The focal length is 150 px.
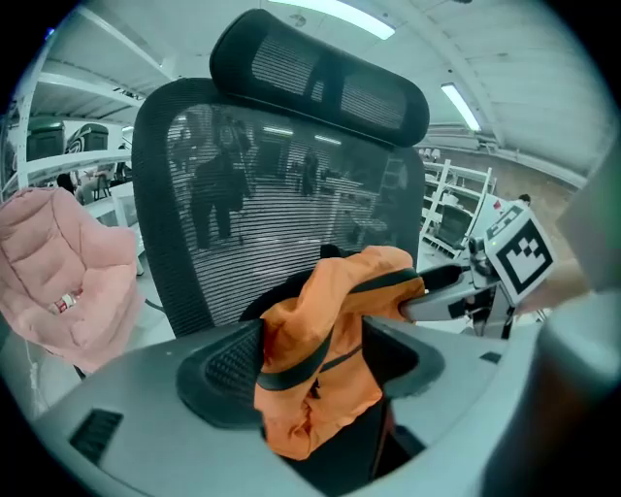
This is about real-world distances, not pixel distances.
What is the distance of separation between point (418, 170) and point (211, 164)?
16.42 inches

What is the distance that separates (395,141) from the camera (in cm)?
22.4

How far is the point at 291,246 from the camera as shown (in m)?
0.21

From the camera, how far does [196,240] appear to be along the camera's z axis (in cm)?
14.3

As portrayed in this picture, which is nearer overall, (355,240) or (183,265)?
(183,265)

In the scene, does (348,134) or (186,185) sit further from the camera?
(348,134)

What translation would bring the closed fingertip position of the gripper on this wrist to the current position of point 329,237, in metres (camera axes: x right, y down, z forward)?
(0.021, -0.068, 0.127)

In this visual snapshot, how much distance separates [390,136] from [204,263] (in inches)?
14.38

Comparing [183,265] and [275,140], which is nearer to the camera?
[183,265]

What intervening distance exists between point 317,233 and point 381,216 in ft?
0.49

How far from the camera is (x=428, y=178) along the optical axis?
282.1 cm

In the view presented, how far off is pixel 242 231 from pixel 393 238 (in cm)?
30.4

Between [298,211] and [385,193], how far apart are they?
0.19 m

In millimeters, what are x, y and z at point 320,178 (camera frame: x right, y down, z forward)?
(13, -102, 207)

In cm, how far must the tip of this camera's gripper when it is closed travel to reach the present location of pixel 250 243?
12.6

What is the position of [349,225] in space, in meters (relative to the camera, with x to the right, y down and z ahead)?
(0.066, -0.036, 0.251)

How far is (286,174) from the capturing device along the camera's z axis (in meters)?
0.18

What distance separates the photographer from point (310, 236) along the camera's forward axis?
0.22m

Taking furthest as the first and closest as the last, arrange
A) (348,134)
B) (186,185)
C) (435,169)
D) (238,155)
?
1. (435,169)
2. (348,134)
3. (238,155)
4. (186,185)

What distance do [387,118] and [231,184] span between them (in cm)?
28.0

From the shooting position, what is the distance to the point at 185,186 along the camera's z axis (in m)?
0.12

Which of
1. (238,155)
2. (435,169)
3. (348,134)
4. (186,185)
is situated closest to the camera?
(186,185)

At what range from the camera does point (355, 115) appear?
18.6 centimetres

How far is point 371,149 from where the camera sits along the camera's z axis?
0.753ft

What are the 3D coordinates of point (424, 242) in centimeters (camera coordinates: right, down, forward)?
(263.8, -9.0, 294.4)

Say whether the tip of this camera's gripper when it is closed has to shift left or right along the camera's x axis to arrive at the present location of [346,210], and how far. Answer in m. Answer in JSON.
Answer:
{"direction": "right", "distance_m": 0.051}
